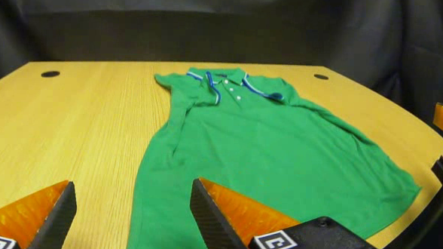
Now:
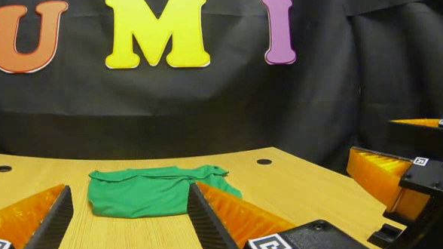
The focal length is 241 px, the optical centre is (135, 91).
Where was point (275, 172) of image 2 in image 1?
[332, 87]
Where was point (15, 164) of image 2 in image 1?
[63, 69]
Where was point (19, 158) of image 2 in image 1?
[67, 63]
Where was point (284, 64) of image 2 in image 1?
out of view
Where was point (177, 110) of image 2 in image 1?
[239, 13]
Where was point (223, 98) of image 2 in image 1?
[283, 7]
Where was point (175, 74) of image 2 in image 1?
out of view
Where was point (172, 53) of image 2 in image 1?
out of view
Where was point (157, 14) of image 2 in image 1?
out of view
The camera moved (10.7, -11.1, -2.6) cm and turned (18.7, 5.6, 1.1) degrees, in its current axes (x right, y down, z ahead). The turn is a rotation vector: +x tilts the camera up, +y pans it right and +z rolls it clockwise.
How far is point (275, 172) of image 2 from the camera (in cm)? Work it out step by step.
Same point in image 1: (332, 87)
Lens distortion: too large to triangulate
Depth by eye: about 55.4 cm
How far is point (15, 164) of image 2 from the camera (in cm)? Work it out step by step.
Same point in image 1: (63, 69)
Lens distortion: too large to triangulate
Depth by eye: about 64.4 cm
